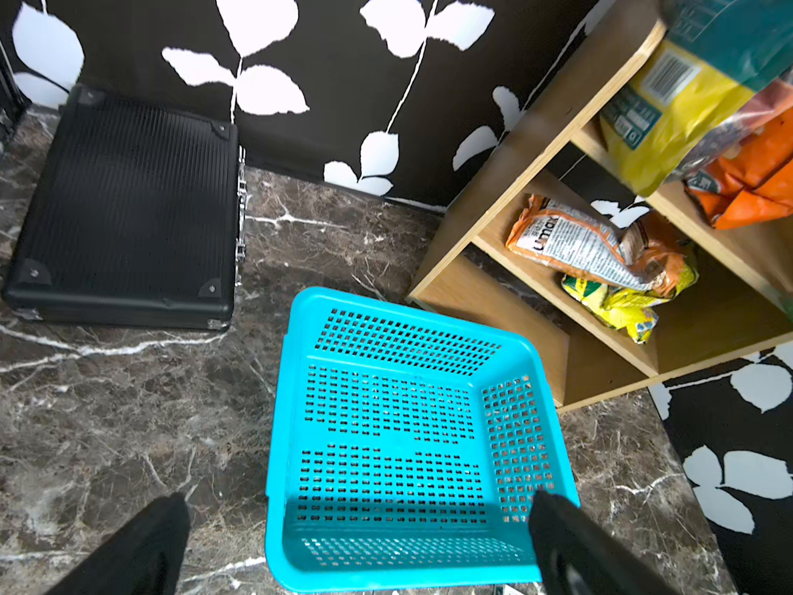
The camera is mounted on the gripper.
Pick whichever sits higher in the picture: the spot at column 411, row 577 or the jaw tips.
the jaw tips
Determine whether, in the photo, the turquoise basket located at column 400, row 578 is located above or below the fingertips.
below
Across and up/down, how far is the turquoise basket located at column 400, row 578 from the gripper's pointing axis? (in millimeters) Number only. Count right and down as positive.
(33, 233)
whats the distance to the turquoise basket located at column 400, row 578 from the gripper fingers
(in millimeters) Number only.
258
